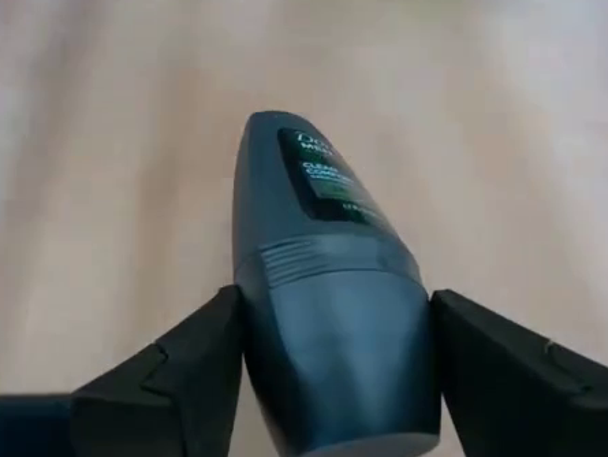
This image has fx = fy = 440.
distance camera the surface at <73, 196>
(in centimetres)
16.1
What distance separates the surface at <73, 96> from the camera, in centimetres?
18.6
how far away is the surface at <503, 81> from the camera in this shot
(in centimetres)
23.3
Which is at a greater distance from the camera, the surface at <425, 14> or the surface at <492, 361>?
surface at <425, 14>
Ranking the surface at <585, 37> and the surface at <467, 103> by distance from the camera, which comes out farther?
surface at <585, 37>
